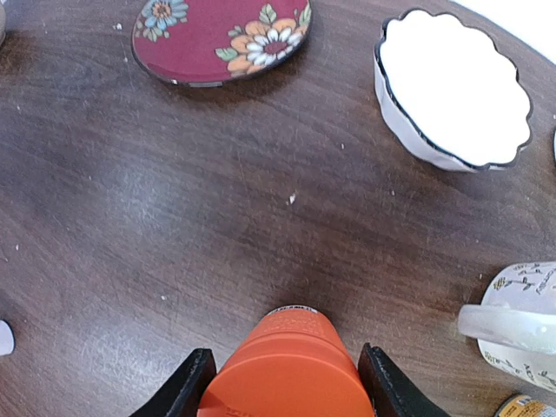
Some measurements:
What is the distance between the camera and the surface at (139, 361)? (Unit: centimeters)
17.8 cm
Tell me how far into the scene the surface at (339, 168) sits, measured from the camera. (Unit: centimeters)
20.4 cm
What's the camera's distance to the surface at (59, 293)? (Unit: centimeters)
18.5 cm
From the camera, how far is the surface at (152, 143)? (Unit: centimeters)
20.7 cm
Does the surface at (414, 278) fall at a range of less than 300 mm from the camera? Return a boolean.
true
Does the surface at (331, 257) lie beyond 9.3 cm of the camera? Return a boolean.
true
